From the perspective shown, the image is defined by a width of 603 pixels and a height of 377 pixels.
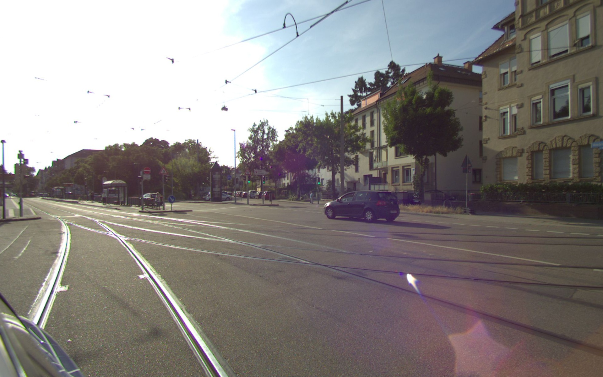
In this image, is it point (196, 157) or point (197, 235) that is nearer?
point (197, 235)

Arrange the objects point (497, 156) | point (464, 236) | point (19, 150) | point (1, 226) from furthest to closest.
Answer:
point (497, 156)
point (19, 150)
point (1, 226)
point (464, 236)

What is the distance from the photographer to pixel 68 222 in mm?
15845

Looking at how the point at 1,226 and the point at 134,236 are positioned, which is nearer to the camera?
the point at 134,236

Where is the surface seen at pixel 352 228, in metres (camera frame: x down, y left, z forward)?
(1.50, -2.10, 11.72)

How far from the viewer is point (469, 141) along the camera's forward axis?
34.6 meters

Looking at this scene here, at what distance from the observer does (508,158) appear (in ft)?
83.1

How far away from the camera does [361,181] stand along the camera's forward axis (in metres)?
46.5

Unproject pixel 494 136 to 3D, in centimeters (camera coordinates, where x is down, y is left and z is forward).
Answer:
(-413, -1652, 2619)

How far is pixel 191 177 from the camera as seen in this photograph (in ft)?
175

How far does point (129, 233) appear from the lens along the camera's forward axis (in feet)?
36.6

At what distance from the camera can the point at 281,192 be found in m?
66.7

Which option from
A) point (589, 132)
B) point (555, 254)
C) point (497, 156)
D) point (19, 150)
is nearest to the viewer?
point (555, 254)

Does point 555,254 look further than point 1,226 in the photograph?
No

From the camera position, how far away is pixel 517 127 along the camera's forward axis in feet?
73.2

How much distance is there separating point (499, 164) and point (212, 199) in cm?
3254

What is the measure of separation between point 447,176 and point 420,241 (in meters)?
28.2

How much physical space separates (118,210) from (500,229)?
26.6 m

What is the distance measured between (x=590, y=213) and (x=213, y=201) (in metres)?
33.8

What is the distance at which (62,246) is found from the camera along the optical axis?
863 centimetres

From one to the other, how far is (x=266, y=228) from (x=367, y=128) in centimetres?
3596

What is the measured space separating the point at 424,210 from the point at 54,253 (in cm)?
1883

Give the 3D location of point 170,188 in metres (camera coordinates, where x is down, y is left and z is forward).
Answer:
(0.24, 23.12, 57.41)
